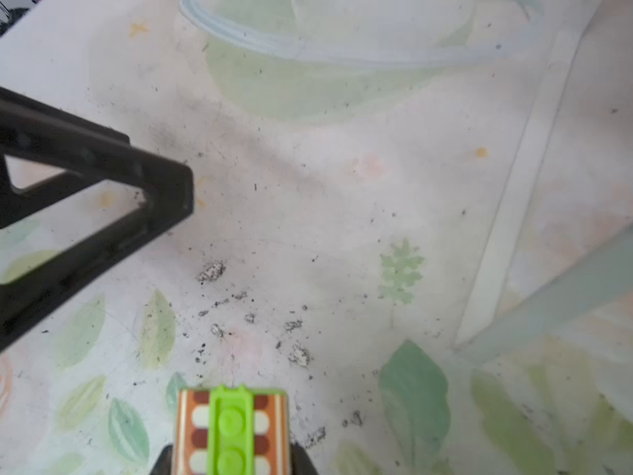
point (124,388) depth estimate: 7 inches
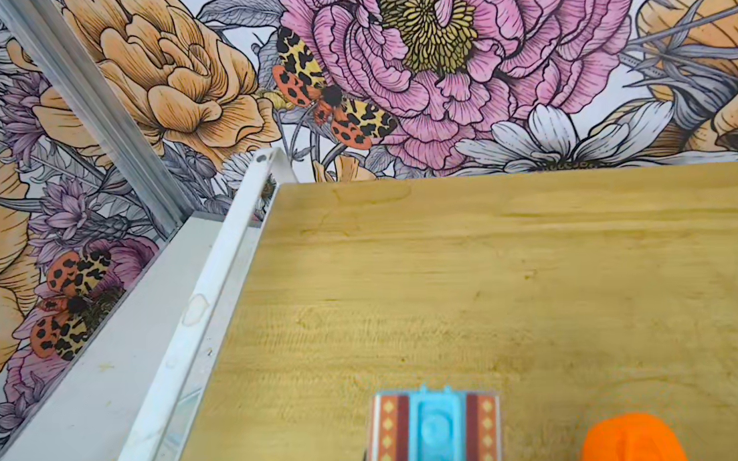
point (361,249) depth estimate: 9 inches
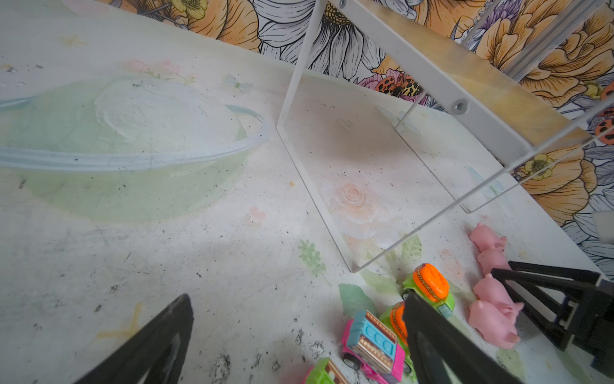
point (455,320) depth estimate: 9 inches
